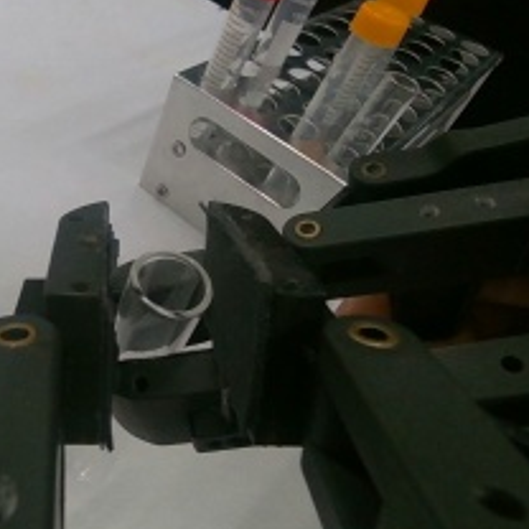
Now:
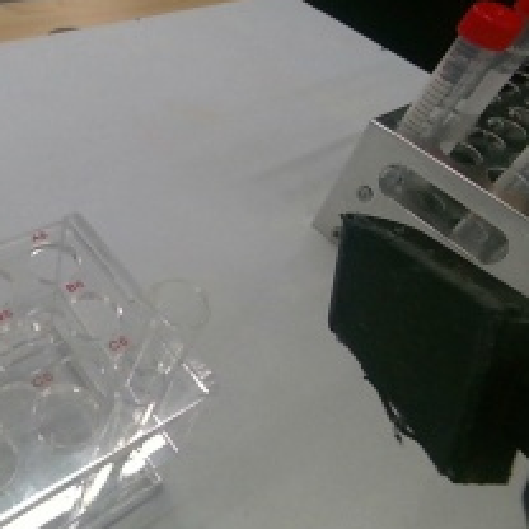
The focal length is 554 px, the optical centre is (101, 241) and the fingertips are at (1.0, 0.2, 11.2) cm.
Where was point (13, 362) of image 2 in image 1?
out of view
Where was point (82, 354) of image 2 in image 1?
out of view
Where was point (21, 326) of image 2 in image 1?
out of view
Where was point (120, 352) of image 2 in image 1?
out of view
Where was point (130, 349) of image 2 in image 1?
out of view
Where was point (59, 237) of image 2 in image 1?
out of view
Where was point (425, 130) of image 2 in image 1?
[224, 82]
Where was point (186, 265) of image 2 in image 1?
[5, 236]
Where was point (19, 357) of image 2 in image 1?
out of view
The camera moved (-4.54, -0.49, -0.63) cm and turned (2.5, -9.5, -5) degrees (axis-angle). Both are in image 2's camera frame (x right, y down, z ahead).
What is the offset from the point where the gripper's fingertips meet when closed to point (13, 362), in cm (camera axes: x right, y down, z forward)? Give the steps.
In image 1: out of view, so can't triangulate
Depth by eye ≈ 15.6 cm
Right of the camera = (x - centre x) · depth / focal length = (13 - 101) · 15.6 / 554 = -2.5 cm
Down from the camera = (y - centre y) · depth / focal length = (362 - 241) · 15.6 / 554 = 3.4 cm
From the fingertips = (right, down, depth) - fingertips = (-2.5, 3.4, 15.6) - (1.0, 0.2, 11.2) = (-3.5, 3.2, 4.4) cm
Would the fingertips close on that exact spot? no
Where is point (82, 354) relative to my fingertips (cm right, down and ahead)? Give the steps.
In image 1: out of view, so can't triangulate
Depth by eye ≈ 16.0 cm
Right of the camera = (x - centre x) · depth / focal length = (82 - 101) · 16.0 / 554 = -0.5 cm
Down from the camera = (y - centre y) · depth / focal length = (354 - 241) · 16.0 / 554 = 3.3 cm
From the fingertips = (right, down, depth) - fingertips = (-0.5, 3.3, 16.0) - (1.0, 0.2, 11.2) = (-1.5, 3.1, 4.8) cm
Would the fingertips close on that exact spot? no
